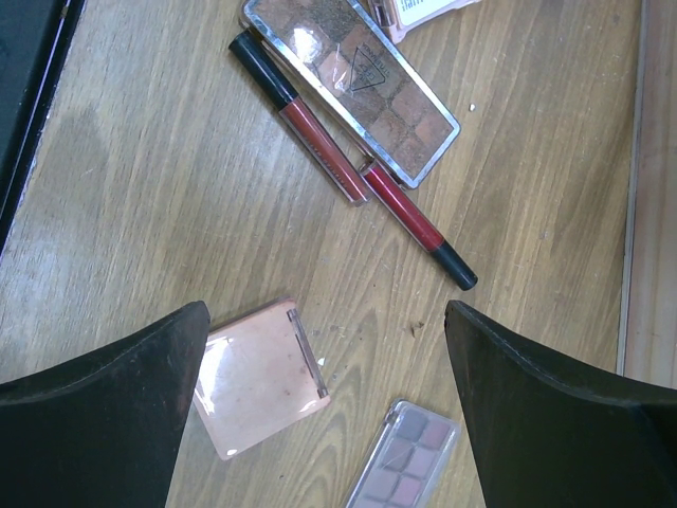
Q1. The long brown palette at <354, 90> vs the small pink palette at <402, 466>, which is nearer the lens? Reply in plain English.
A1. Going with the long brown palette.

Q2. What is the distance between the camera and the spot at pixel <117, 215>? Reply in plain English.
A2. It's roughly 0.20 metres from the lens.

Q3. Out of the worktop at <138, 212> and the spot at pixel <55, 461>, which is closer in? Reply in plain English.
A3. The spot at pixel <55, 461> is in front.

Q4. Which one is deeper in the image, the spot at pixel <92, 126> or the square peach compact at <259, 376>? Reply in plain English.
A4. The square peach compact at <259, 376>.

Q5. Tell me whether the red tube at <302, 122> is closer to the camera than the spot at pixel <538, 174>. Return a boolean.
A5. True

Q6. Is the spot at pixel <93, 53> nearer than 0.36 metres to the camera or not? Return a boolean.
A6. True

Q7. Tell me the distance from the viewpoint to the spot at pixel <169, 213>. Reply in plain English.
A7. It's 0.20 metres away.

